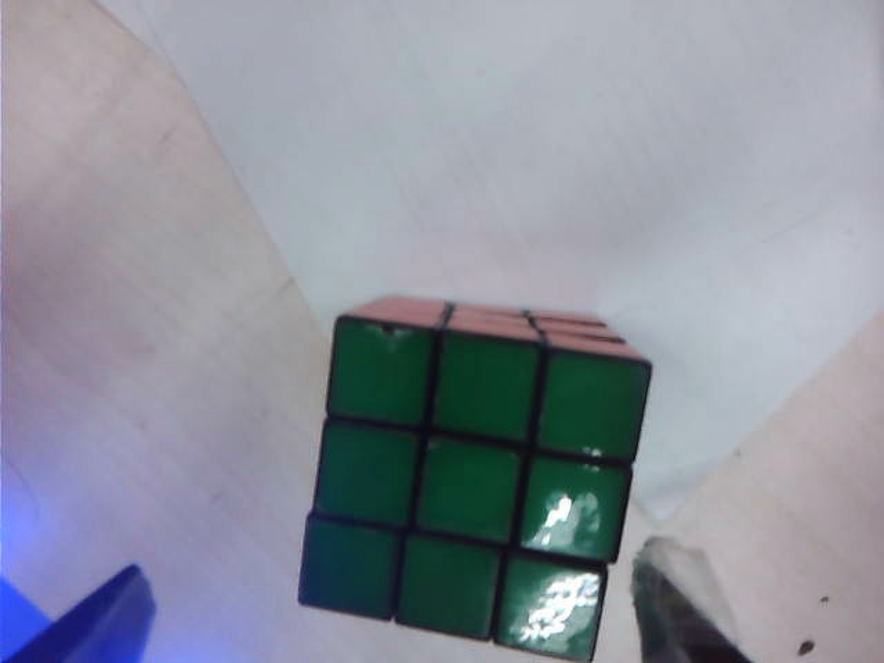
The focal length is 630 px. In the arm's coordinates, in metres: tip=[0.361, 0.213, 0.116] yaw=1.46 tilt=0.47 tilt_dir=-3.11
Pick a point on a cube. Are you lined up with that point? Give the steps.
Cube: pixel (477, 491)
Where the gripper would land: (414, 513)
Error right in the picture ≈ 0.011 m
Error up in the picture ≈ 0.005 m
Picture right, in the arm's axes = (cos(yaw), sin(yaw)) = (cos(1.46), sin(1.46)) = (0.111, 0.994)
Picture up, in the arm's axes = (-sin(yaw), cos(yaw)) = (-0.994, 0.111)
Move = error right · picture right + error up · picture up = 0.011 · (0.111, 0.994) + 0.005 · (-0.994, 0.111) = (-0.004, 0.011) m
New position = tip + move = (0.361, 0.213) + (-0.004, 0.011) = (0.357, 0.224) m
Length of the move = √((-0.004)² + 0.011²) = 0.012 m
Lined up (within 0.02 m)? 0.012 < 0.02, so yes
